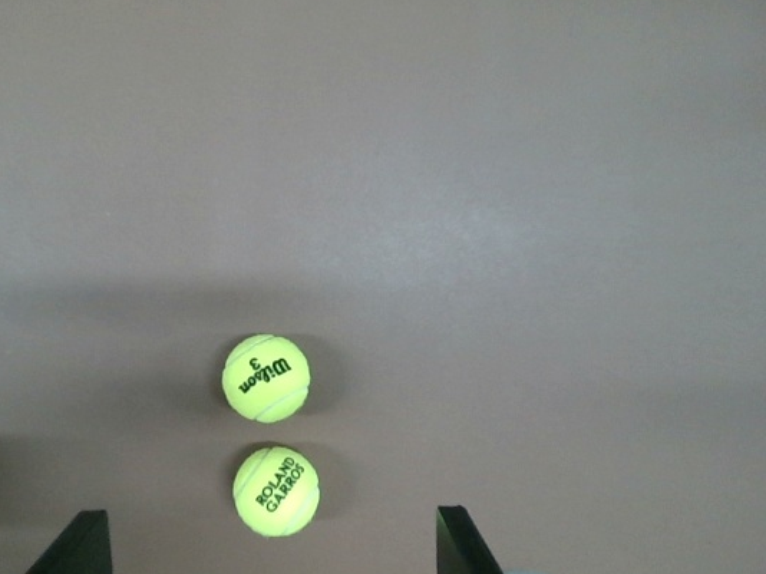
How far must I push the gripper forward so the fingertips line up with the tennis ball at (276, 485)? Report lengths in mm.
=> 251 millimetres
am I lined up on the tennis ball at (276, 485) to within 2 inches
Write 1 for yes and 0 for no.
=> 0
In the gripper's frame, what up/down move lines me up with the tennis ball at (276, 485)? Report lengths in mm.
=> down: 99 millimetres
